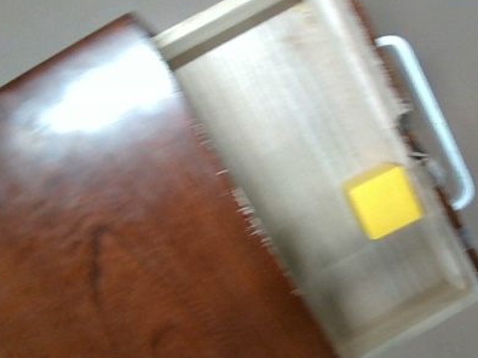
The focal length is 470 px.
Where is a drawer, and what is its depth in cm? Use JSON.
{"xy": [291, 90], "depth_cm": 41.8}
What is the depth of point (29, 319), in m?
0.342
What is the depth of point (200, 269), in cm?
34.5
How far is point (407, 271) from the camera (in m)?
0.456
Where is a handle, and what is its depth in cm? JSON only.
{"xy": [466, 189], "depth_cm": 42.2}
